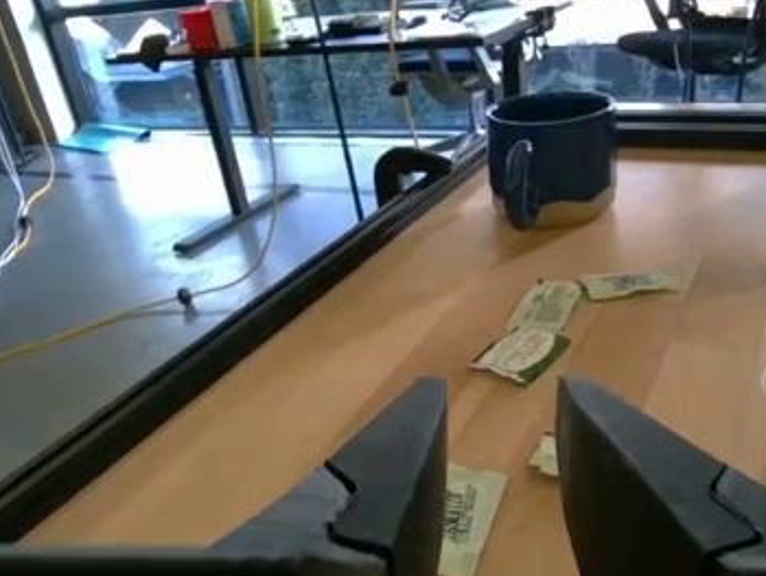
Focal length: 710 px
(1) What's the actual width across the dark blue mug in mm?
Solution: Approximately 100 mm.
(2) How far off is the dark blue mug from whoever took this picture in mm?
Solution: Estimated at 542 mm.
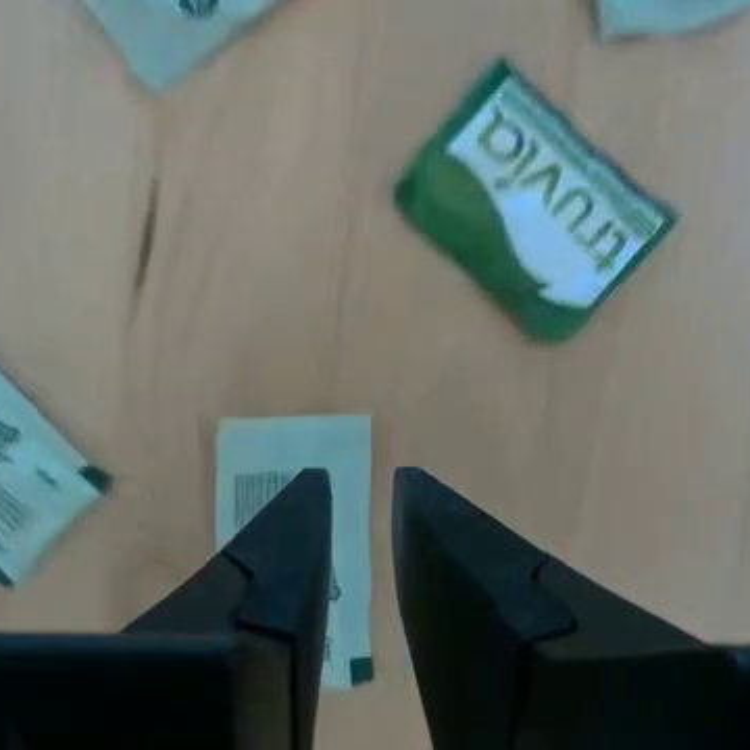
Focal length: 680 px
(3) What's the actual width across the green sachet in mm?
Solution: Approximately 52 mm.
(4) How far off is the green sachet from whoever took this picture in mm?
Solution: Estimated at 145 mm.
